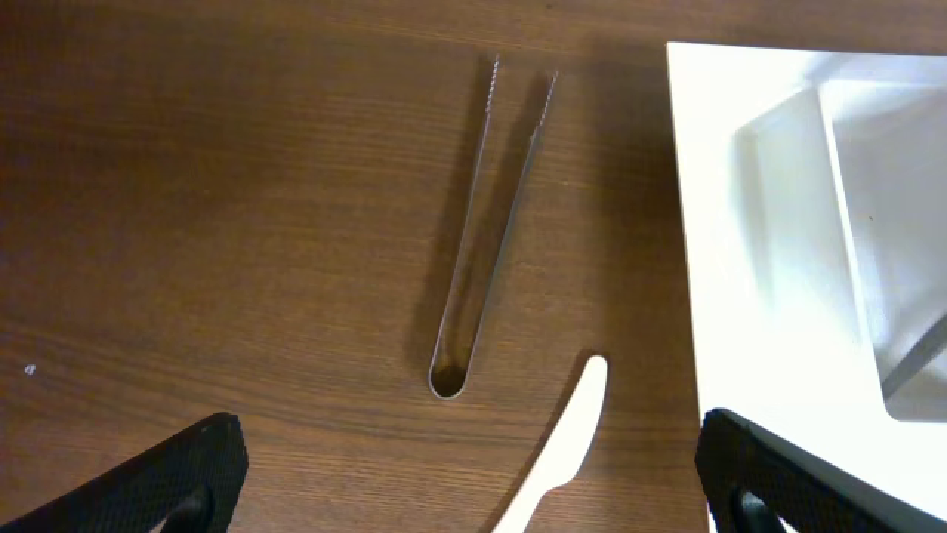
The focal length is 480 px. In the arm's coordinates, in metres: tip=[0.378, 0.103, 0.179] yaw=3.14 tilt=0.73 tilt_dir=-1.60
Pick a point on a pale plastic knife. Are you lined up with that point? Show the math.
Pale plastic knife: pixel (554, 471)
Going straight down, the gripper lands at: (464, 414)
Gap right in the image ≈ 0.052 m
Gap up in the image ≈ -0.031 m
Image right, in the arm's axes = (cos(yaw), sin(yaw)) = (cos(3.14), sin(3.14)) = (-1.000, 0.002)
Image up, in the arm's axes = (-sin(yaw), cos(yaw)) = (-0.002, -1.000)
Move = gap right × image right + gap up × image up = 0.052 × (-1.000, 0.002) + (-0.031) × (-0.002, -1.000) = (-0.052, 0.031) m
Target = tip + move = (0.378, 0.103) + (-0.052, 0.031) = (0.326, 0.134) m
Distance to move = √((-0.052)² + 0.031²) = 0.061 m
Lined up (within 0.02 m)? 0.061 ≥ 0.02, so no
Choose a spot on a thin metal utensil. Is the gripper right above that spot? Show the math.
Thin metal utensil: pixel (446, 376)
Going straight down, the gripper lands at: (464, 414)
Gap right in the image ≈ -0.011 m
Gap up in the image ≈ 0.022 m
Image right, in the arm's axes = (cos(yaw), sin(yaw)) = (cos(3.14), sin(3.14)) = (-1.000, 0.002)
Image up, in the arm's axes = (-sin(yaw), cos(yaw)) = (-0.002, -1.000)
Move = gap right × image right + gap up × image up = -0.011 × (-1.000, 0.002) + 0.022 × (-0.002, -1.000) = (0.011, -0.022) m
Target = tip + move = (0.378, 0.103) + (0.011, -0.022) = (0.389, 0.081) m
Distance to move = √(0.011² + (-0.022)²) = 0.025 m
Lined up (within 0.02 m)? 0.025 ≥ 0.02, so no
